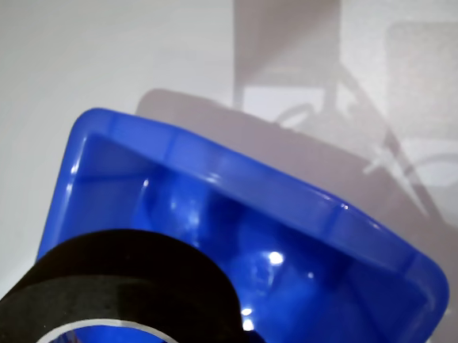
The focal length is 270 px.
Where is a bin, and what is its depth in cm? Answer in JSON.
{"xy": [294, 205], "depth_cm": 7.8}
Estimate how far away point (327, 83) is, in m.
0.119
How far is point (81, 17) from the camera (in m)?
0.139
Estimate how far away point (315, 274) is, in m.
0.133
